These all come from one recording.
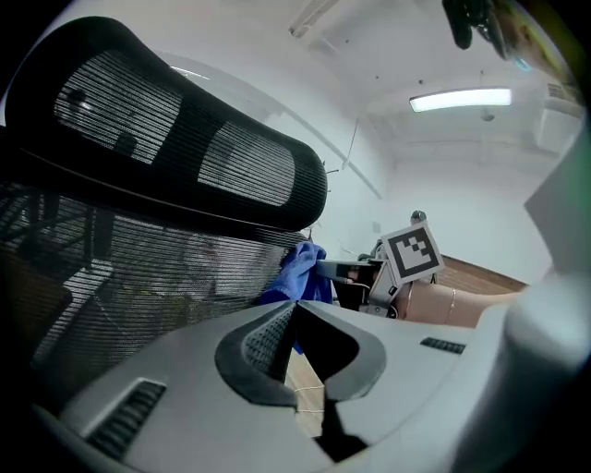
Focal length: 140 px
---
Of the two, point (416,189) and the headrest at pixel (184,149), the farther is point (416,189).
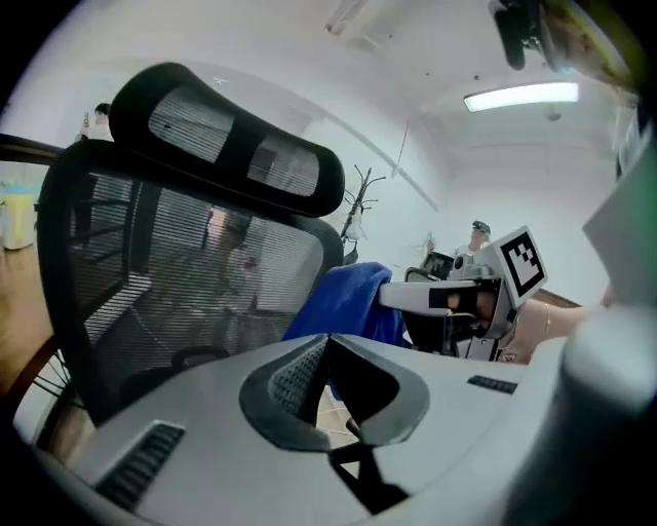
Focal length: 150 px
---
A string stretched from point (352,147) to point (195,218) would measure 1740 mm.
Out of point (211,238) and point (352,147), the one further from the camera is point (352,147).
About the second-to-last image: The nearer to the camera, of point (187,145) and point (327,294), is point (187,145).
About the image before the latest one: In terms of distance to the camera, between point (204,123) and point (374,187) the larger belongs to point (374,187).
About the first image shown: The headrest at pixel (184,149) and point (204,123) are 41 mm apart.
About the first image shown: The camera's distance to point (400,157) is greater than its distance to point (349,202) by 348 mm.
